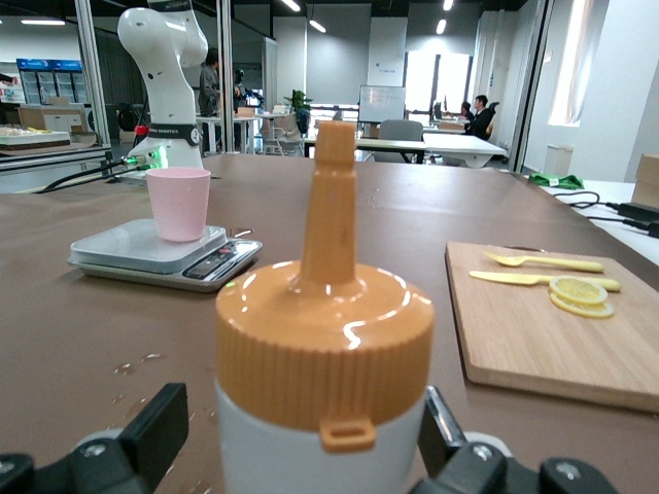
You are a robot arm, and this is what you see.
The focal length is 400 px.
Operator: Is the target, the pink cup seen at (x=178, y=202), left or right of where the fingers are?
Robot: left
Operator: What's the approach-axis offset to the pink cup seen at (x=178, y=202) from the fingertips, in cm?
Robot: 32.0 centimetres
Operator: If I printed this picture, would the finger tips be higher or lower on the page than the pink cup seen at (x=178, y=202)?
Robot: lower
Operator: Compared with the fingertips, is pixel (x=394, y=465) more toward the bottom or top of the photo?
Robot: bottom
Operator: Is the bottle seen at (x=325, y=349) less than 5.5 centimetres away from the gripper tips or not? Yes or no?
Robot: no
